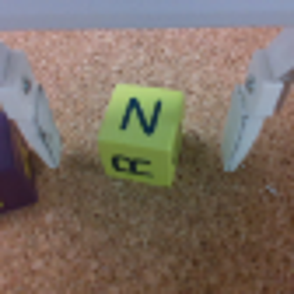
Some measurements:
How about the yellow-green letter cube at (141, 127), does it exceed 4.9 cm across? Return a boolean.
false
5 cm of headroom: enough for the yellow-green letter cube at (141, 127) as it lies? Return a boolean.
true
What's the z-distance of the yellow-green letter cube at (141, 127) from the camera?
around 16 cm
